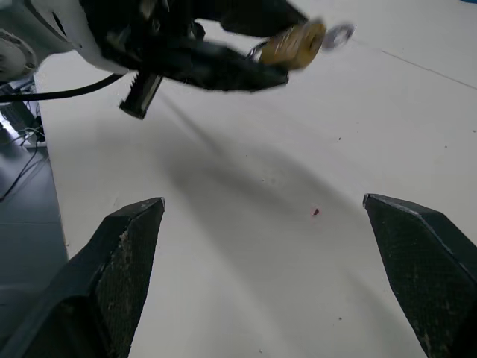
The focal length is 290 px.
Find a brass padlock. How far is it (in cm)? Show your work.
Pixel: (292, 50)
Edge pixels: (267, 63), (325, 33)
Span in the image = √((325 - 267)² + (63 - 33)²) = 65 px
Real span ≈ 2.9 cm
Depth = focal length · real span / span in the image = 290 · 2.9 / 65 = 12.9 cm
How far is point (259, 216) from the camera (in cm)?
20.5
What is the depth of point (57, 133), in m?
0.292
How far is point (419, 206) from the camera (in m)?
0.082
